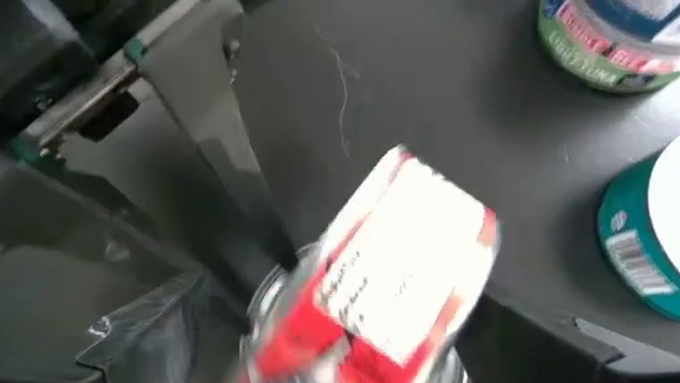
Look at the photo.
- Is the gripper going to be short of the green-labelled can at [621, 63] even after moving 6.1 centimetres in the direction it points?
- yep
- Across and up/down, how far is the green-labelled can at [621, 63] from where the TCP is pointing?
- 14.6 centimetres right, 5.8 centimetres up
